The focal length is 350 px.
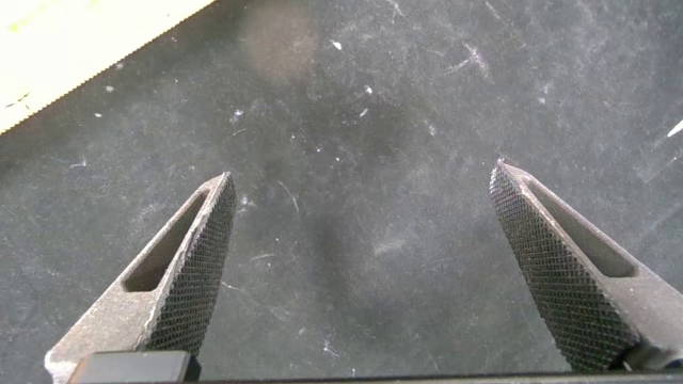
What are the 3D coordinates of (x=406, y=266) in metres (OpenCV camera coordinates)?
(0.045, 0.047, 0.217)

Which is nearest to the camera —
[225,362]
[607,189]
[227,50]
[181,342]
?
[181,342]

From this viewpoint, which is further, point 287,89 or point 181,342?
point 287,89

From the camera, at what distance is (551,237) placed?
0.087m

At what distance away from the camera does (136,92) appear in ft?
0.695

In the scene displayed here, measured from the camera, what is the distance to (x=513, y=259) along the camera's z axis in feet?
0.740

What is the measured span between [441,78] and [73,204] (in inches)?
9.59

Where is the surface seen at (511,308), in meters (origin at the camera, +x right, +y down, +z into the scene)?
(0.115, 0.076, 0.222)

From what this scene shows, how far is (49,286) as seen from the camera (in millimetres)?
195

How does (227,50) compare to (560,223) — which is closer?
(560,223)

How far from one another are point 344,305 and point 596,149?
20.8 centimetres

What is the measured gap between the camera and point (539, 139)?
0.237m

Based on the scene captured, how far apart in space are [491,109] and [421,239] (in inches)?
4.03

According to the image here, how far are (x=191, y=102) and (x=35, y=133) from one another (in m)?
0.092

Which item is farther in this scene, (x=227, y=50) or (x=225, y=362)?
(x=227, y=50)

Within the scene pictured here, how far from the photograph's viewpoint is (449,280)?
0.718ft

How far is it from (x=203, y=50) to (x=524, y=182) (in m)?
0.201

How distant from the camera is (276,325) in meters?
0.205

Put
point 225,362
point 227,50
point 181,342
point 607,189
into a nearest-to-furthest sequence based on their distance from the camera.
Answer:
point 181,342
point 225,362
point 227,50
point 607,189

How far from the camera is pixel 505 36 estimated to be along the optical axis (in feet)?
0.796

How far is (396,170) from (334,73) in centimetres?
7.5

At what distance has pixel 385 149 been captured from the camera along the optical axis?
0.223m

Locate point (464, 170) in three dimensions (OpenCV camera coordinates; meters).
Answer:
(0.086, -0.014, 0.228)
